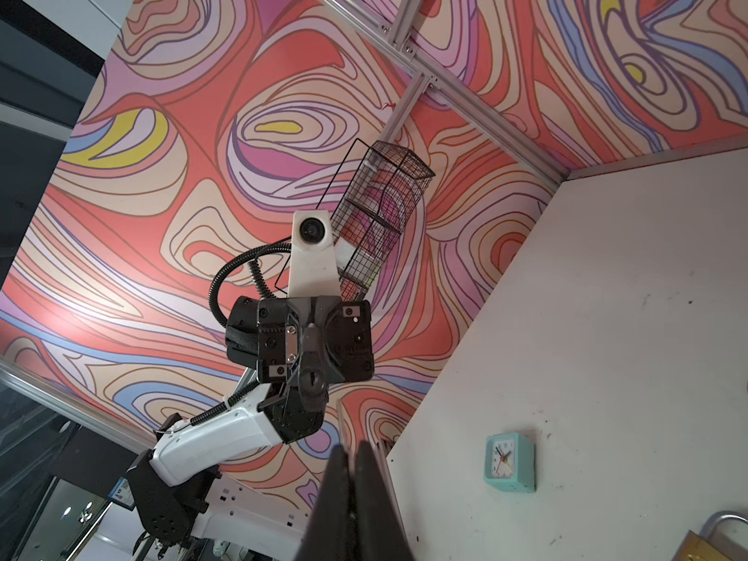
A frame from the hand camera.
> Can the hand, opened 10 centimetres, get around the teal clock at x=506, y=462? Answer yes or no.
Yes.
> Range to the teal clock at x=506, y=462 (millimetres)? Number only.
420
